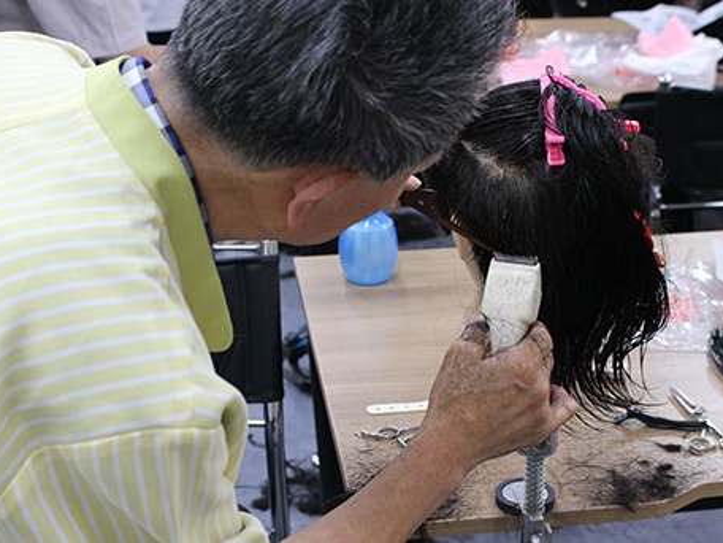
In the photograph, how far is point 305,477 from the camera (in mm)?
2550

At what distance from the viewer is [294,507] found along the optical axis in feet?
7.96

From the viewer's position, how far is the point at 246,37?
85cm

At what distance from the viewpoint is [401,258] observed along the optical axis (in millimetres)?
2002

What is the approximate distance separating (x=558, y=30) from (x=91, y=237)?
2.71m

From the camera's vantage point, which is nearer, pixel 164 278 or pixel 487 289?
pixel 164 278

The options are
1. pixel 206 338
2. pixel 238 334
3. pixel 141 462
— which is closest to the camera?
pixel 141 462

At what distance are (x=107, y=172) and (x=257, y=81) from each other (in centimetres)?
15

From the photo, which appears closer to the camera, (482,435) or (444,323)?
(482,435)

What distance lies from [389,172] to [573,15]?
3.36 metres

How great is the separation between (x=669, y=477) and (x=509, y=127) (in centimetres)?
52

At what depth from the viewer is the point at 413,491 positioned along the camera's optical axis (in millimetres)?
1074

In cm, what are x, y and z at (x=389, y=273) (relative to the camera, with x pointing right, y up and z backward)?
(5, 0, -190)

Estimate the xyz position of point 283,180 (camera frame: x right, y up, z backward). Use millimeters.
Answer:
(-70, 81, -932)

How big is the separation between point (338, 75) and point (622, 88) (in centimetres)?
217

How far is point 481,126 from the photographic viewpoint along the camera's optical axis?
4.18ft

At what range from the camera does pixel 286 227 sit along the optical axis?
101 cm

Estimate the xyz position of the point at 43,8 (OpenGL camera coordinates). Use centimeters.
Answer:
(-61, 50, -202)

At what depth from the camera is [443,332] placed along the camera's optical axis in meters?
1.73

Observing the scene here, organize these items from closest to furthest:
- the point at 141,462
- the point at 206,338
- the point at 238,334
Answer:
1. the point at 141,462
2. the point at 206,338
3. the point at 238,334

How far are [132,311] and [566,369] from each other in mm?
694

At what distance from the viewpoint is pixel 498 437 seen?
113 cm

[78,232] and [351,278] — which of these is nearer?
[78,232]
